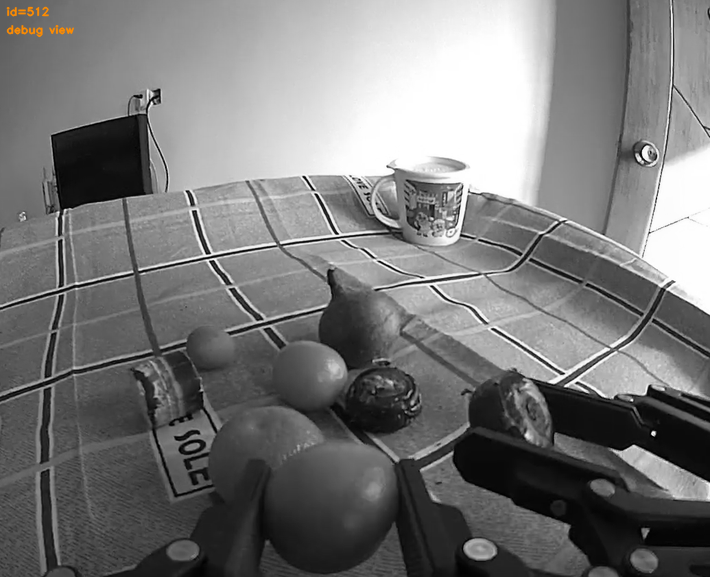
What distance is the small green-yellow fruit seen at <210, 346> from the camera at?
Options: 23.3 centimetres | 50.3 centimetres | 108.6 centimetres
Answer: 23.3 centimetres
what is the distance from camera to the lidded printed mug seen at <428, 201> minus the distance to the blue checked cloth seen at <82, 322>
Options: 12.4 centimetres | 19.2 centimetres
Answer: 19.2 centimetres
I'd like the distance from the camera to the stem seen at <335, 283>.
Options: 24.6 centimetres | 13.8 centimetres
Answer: 24.6 centimetres
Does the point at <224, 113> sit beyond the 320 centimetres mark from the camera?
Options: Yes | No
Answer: No
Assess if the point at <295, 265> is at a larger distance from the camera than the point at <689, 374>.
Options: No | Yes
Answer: Yes
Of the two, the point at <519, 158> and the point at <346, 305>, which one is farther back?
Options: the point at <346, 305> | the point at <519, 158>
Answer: the point at <519, 158>
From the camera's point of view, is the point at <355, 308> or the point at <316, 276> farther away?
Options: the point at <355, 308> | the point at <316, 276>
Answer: the point at <316, 276>
